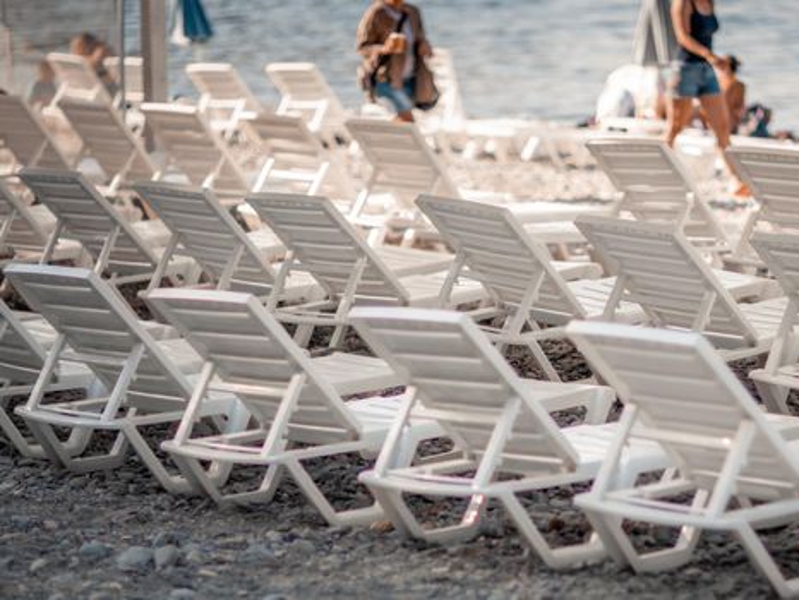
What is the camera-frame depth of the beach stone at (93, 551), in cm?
1104.7
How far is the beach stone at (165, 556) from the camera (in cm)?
1082.0
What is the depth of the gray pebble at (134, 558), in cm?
1082.0
